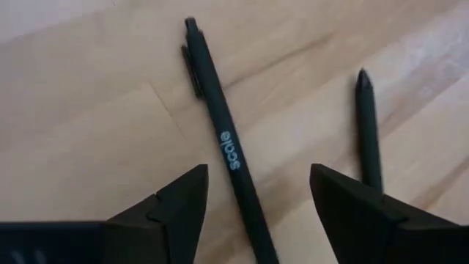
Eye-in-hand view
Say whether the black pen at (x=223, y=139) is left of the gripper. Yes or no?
Yes.
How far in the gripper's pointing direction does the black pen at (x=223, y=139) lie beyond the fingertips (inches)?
0.7
